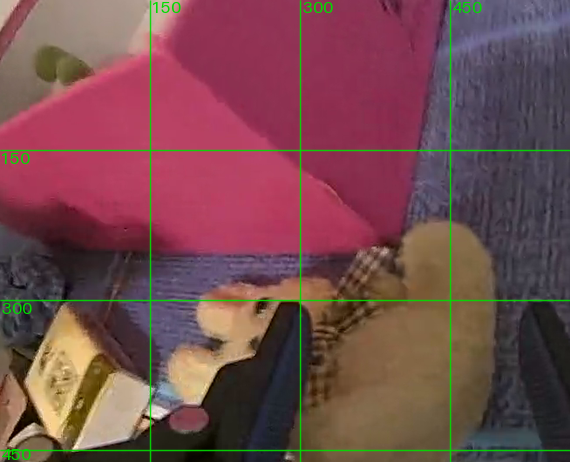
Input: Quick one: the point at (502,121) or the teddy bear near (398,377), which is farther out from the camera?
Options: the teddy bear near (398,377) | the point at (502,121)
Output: the point at (502,121)
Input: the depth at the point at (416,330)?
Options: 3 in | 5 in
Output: 5 in
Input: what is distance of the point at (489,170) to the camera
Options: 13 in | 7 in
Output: 7 in
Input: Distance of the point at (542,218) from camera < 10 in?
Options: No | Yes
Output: Yes
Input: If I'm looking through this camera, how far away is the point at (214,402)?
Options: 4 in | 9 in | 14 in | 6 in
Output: 4 in
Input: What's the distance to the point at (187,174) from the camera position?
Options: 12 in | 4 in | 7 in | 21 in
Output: 7 in
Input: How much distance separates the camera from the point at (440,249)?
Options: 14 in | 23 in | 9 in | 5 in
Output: 5 in
